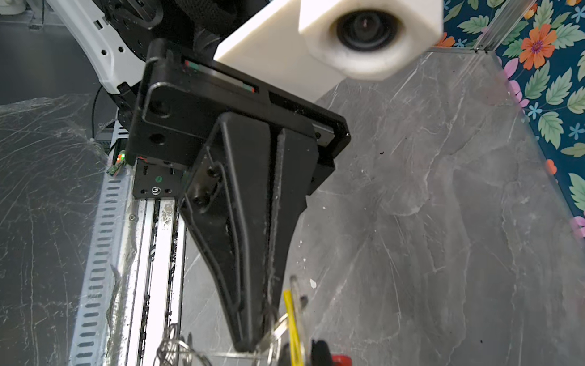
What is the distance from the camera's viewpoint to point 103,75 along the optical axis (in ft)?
1.218

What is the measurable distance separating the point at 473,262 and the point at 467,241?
0.035 meters

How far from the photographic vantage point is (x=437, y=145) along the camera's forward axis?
0.597 m

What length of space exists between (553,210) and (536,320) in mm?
215

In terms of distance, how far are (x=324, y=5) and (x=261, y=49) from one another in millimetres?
44

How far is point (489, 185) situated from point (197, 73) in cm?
62.1

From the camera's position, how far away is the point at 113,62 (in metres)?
0.362

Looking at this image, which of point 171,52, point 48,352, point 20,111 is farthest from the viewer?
point 20,111

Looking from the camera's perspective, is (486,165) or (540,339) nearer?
(540,339)

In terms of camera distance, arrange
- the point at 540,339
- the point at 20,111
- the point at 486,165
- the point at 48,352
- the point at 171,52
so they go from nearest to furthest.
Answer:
1. the point at 171,52
2. the point at 48,352
3. the point at 540,339
4. the point at 20,111
5. the point at 486,165

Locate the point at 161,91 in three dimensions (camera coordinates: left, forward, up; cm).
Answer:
(4.6, 10.8, 3.0)

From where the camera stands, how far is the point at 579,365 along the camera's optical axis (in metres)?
0.449

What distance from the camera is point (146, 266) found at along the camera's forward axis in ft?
1.442

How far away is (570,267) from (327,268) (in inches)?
17.37

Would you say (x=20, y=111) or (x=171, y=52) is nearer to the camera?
(x=171, y=52)

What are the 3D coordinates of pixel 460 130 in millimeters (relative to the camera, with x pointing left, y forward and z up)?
(-354, 622, 103)

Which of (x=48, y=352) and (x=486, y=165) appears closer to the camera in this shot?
(x=48, y=352)

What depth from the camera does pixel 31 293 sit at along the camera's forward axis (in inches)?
16.03

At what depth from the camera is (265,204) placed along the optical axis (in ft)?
0.377

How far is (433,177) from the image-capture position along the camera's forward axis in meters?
0.564

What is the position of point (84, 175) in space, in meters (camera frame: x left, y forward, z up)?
(0.322, 0.482, 0.011)

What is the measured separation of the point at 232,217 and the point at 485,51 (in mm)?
872

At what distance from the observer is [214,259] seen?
130 mm
